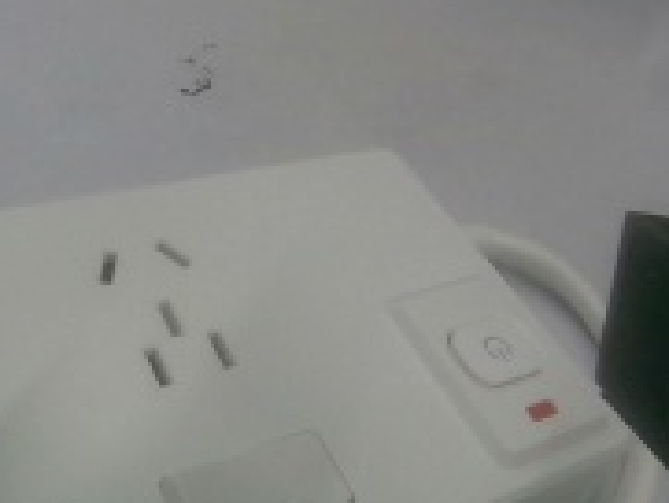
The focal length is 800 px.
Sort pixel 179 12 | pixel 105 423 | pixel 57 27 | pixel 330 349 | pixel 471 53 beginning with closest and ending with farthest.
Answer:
pixel 105 423
pixel 330 349
pixel 57 27
pixel 179 12
pixel 471 53

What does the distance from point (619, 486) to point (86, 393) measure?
0.115 metres

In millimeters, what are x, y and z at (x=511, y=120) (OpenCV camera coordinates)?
(57, -44, 278)

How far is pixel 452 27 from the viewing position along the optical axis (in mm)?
310

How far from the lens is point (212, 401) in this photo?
0.138 metres

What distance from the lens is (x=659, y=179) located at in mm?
282

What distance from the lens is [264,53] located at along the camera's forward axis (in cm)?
25.9

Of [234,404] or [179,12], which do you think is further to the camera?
[179,12]

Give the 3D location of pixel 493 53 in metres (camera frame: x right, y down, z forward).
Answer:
(0.057, -0.073, 0.306)

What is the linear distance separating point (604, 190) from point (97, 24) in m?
0.166

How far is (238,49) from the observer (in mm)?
255

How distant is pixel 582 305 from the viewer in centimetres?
21.5

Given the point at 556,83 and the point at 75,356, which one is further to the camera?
the point at 556,83

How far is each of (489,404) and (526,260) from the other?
7.0 centimetres

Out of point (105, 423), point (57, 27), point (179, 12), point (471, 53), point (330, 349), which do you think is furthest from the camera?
point (471, 53)

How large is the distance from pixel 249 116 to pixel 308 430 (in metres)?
0.118

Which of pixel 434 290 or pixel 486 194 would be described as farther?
pixel 486 194

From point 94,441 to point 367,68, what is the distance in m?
0.180

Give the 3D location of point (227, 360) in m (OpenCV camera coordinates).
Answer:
(-0.019, 0.019, 0.144)

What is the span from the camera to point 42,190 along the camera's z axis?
187 mm

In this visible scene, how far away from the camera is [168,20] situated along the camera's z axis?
0.253 metres

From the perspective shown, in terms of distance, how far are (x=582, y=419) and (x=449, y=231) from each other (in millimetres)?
49

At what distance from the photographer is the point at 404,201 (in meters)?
0.192
